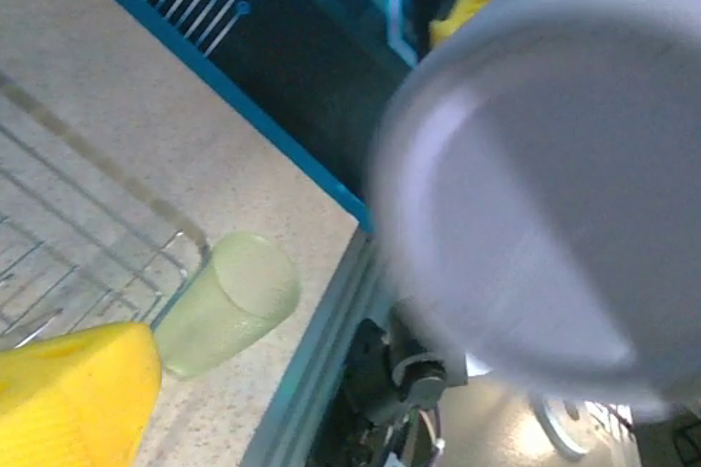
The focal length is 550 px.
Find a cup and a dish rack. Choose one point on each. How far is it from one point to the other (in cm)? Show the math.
Cup: pixel (244, 291), depth: about 40.3 cm
Dish rack: pixel (74, 244), depth: about 45.5 cm
Gap across the image: about 16.2 cm
Depth gap = 45.5 - 40.3 = 5.2 cm
Distance = sqrt(gap across the image^2 + depth gap^2) = sqrt(16.2^2 + 5.2^2) = 17.0 cm
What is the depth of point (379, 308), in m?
0.69
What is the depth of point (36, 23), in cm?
58.4
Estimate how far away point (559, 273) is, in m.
0.08
